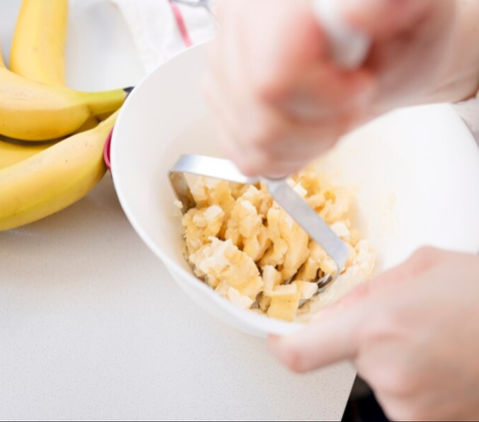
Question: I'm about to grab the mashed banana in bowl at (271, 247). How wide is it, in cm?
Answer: 12.0 cm

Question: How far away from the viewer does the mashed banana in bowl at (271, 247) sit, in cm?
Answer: It's roughly 48.1 cm from the lens.

